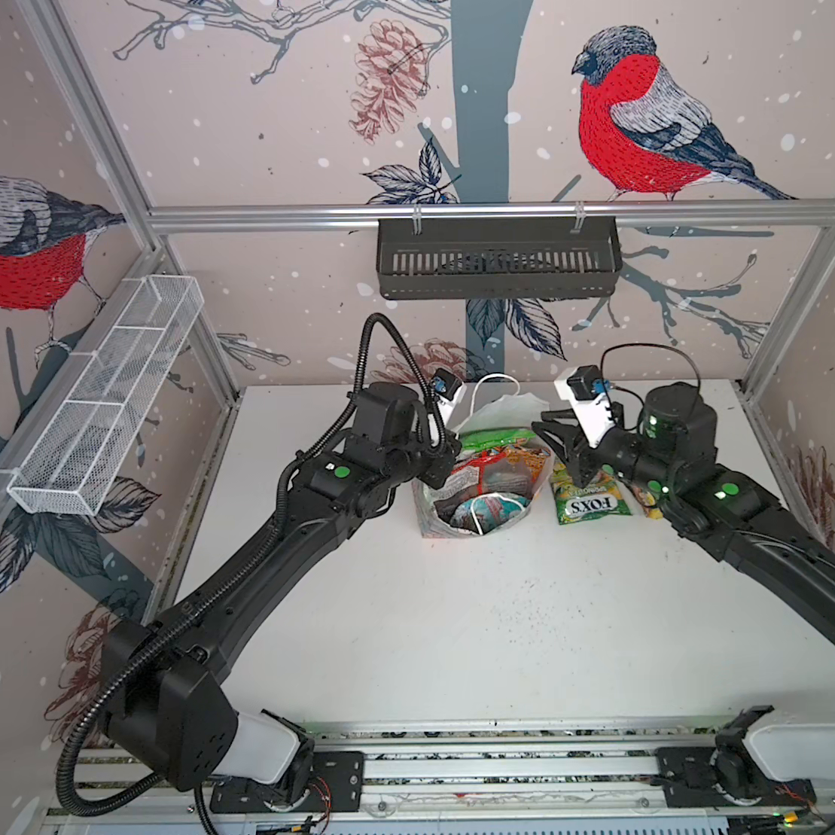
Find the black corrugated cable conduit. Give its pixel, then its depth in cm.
(350, 403), 60.0 cm
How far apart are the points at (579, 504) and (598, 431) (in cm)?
39.9
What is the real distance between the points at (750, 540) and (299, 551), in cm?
42.0
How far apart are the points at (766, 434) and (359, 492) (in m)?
1.018
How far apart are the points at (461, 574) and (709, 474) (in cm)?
49.2
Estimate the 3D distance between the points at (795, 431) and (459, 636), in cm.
79.7
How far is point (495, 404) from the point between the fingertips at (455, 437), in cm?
8.0
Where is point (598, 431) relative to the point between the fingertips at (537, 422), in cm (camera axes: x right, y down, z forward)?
6.0, 1.4, -8.7
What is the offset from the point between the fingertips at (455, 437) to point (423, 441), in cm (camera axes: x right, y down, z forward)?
-3.8, 0.5, -10.9
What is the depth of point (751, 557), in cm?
51.1
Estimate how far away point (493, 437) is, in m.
0.859
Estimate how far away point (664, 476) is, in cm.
59.4
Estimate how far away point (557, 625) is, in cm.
89.4
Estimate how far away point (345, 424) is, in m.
0.606
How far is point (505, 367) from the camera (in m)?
1.240
